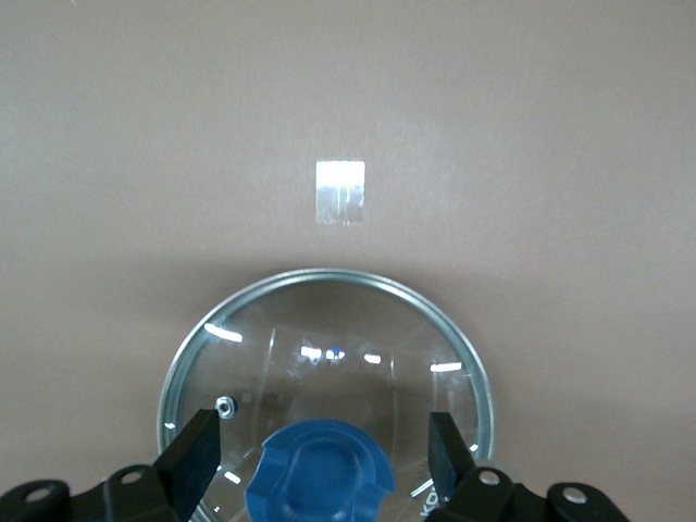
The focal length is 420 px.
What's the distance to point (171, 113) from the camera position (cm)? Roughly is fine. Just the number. 21
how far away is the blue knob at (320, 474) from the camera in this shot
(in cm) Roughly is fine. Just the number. 17
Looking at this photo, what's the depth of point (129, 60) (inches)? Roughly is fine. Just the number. 8
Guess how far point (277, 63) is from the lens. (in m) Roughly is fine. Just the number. 0.20
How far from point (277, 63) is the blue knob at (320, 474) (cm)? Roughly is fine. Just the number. 19
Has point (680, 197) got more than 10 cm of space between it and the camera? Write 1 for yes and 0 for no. 1
